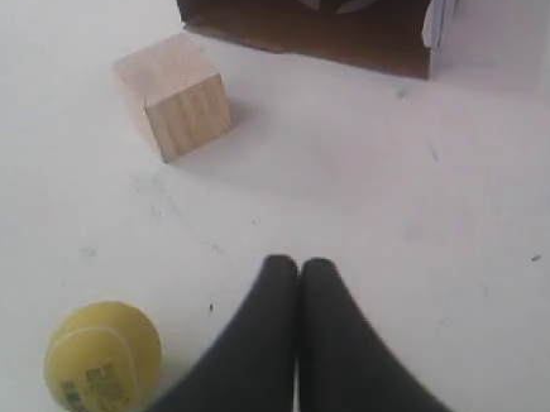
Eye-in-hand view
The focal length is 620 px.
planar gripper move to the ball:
left by 9 cm / down by 14 cm
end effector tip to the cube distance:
33 cm
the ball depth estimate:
31 cm
